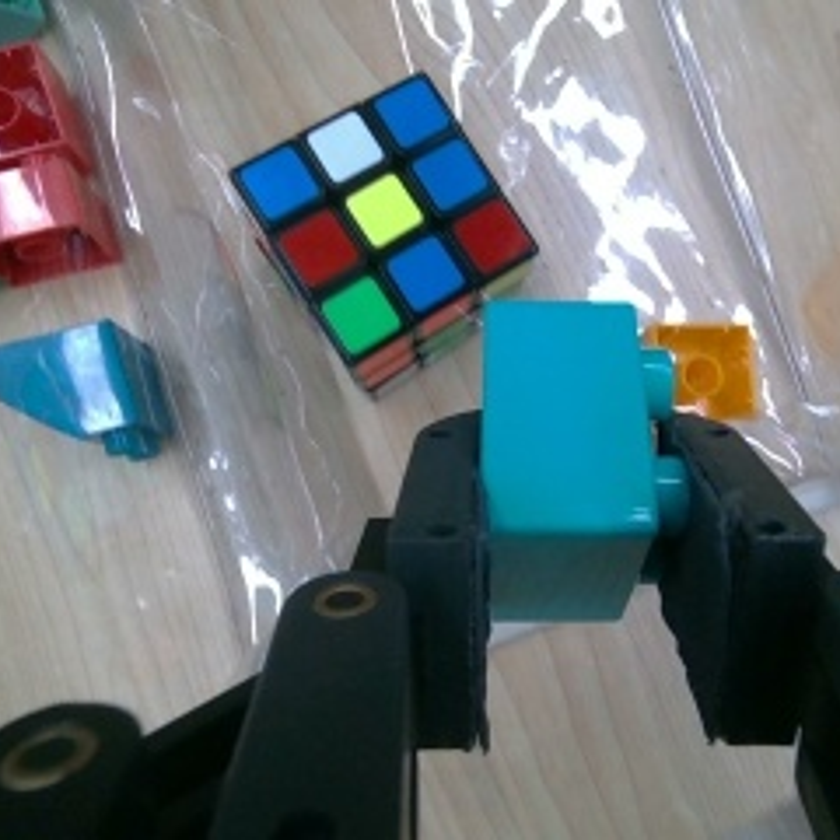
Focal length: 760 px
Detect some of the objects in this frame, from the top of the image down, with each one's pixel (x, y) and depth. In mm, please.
1. rubik's cube: [383, 215], 184 mm
2. clear plastic bag: [292, 460], 230 mm

